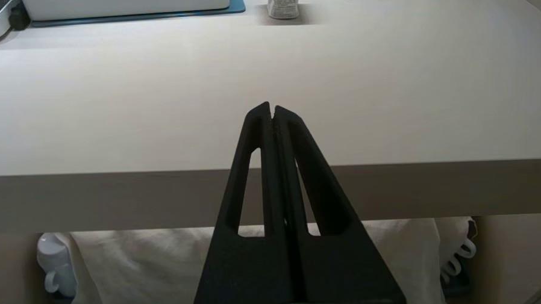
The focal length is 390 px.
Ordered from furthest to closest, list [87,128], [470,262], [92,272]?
1. [470,262]
2. [92,272]
3. [87,128]

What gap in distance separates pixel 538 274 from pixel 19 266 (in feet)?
2.64

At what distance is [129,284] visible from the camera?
675mm

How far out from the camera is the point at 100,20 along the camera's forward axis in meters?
0.51

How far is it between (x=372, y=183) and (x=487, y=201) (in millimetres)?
137

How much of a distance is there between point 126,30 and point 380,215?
38.9 centimetres

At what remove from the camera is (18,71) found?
42.4cm

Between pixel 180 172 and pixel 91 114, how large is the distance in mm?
123

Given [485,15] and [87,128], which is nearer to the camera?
[87,128]

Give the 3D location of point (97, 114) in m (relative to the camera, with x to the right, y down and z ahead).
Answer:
(-0.174, -0.038, 0.379)

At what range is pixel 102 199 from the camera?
353 mm

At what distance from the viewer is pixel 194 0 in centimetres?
52.5

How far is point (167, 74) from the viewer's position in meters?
0.43

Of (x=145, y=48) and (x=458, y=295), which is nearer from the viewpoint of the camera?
(x=145, y=48)

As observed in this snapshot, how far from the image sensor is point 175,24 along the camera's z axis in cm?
51.6

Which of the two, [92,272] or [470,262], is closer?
[92,272]

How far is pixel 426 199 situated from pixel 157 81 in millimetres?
306

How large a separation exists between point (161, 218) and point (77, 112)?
0.14m

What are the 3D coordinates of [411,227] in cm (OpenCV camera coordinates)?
(22.8, 12.4, 66.6)

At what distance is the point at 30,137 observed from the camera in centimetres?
35.3

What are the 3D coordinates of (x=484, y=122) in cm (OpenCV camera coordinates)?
(20.9, -3.0, 40.1)

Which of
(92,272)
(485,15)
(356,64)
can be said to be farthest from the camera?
(92,272)

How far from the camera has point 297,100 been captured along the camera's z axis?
411mm
